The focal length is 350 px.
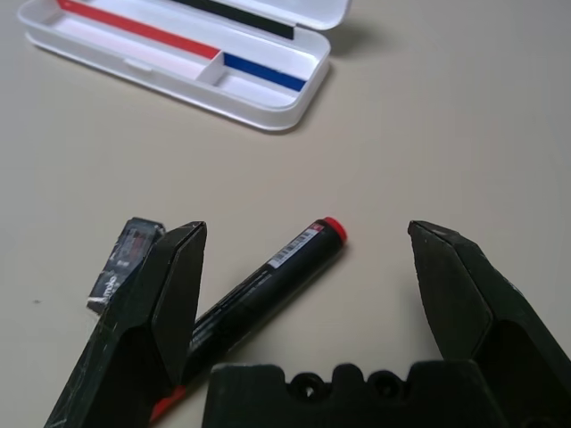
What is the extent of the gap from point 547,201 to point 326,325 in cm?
14.9

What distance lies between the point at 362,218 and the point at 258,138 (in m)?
0.07

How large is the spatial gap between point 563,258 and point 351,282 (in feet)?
0.37

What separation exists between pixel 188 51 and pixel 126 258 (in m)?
0.15

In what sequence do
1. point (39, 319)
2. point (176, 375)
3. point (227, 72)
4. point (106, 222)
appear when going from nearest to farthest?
point (176, 375), point (39, 319), point (106, 222), point (227, 72)

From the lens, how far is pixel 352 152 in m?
0.20

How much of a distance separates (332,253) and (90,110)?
0.16 meters

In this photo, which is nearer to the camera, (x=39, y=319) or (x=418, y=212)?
(x=39, y=319)

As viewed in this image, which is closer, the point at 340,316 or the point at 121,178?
the point at 340,316

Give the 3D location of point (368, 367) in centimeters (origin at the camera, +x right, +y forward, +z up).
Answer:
(3.6, 14.4, -6.3)

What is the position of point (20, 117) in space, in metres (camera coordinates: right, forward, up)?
(-0.144, 0.194, 0.054)

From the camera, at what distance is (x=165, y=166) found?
18.8 centimetres

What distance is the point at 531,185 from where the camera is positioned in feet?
0.66

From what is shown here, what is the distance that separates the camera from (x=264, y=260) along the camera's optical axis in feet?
0.54

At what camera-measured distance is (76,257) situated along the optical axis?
15.8 centimetres

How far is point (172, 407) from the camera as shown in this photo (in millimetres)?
131

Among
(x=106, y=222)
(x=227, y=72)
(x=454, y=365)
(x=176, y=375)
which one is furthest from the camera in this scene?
(x=227, y=72)

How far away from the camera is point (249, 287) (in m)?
0.14

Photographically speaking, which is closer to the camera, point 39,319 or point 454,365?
point 454,365

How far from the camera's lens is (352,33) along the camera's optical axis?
0.872 feet

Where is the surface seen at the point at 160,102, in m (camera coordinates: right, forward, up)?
(-0.073, 0.214, 0.068)

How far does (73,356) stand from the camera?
5.38 inches
